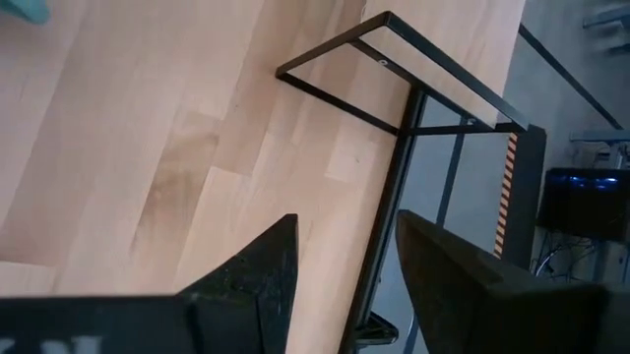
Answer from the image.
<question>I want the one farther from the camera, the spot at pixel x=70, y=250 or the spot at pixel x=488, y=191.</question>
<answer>the spot at pixel x=488, y=191</answer>
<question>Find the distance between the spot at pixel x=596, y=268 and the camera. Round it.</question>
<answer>8 feet</answer>
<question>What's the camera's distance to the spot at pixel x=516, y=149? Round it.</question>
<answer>7 feet</answer>
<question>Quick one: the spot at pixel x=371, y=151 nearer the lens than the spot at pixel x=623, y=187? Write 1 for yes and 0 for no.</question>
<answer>1</answer>
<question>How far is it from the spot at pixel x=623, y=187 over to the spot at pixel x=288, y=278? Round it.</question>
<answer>9 feet</answer>
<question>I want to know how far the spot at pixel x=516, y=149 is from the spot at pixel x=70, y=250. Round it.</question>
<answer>8 feet</answer>
